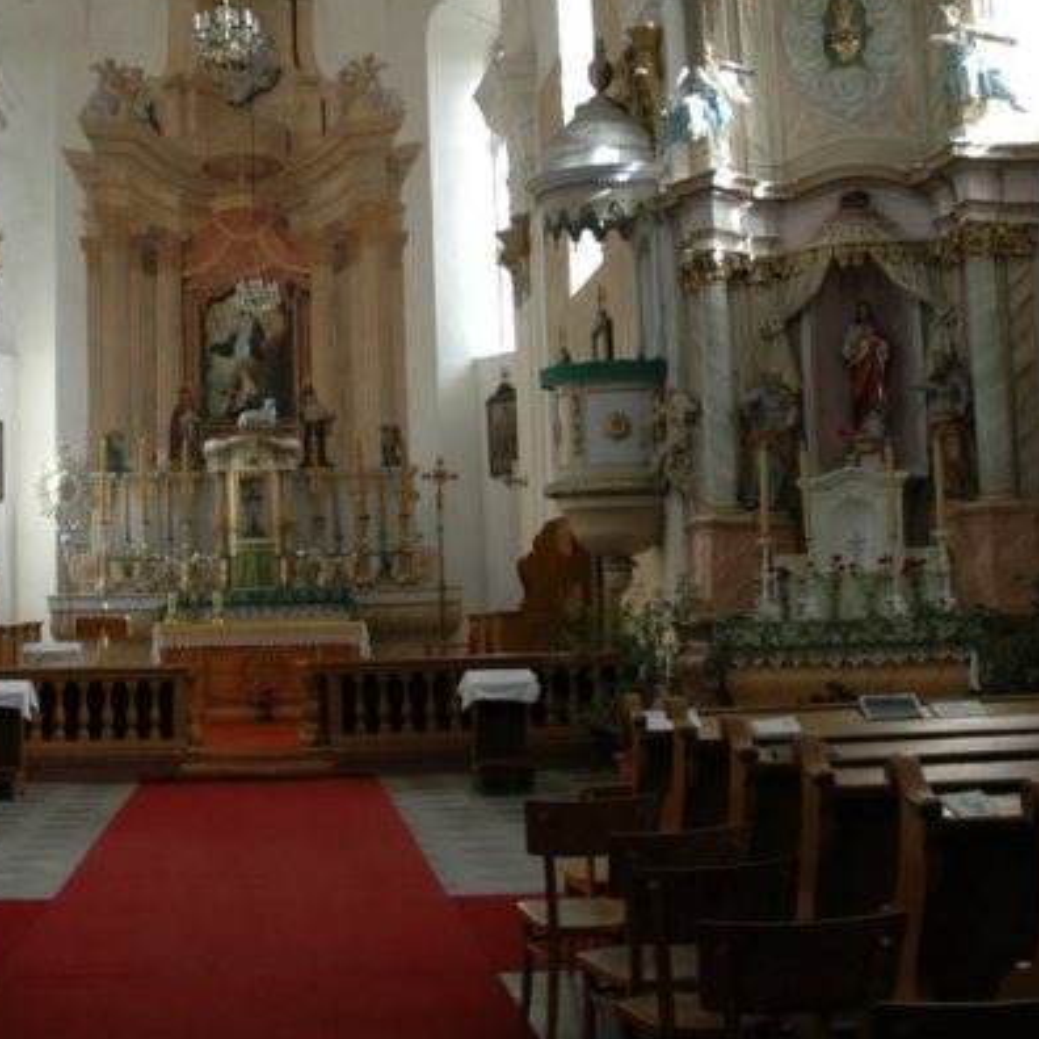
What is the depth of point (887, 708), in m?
7.410
